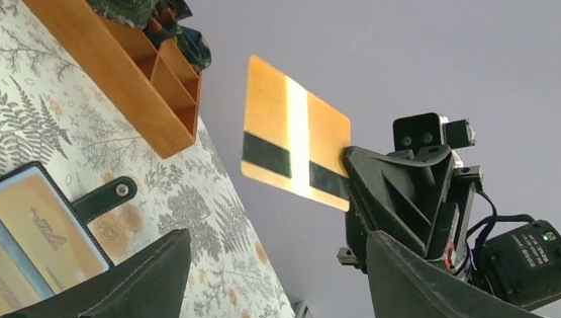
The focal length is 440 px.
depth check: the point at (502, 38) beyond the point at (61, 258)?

Yes.

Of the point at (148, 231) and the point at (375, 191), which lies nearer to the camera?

The point at (375, 191) is in front.

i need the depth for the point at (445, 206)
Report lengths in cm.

It's about 28.6 cm away.

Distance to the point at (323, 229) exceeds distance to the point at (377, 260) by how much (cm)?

It's 64.6 cm farther away.

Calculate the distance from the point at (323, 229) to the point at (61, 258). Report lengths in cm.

Around 54.0 cm.

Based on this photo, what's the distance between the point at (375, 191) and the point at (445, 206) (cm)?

Approximately 6.9 cm.

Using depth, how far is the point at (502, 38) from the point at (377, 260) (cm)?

Just about 70.0 cm.

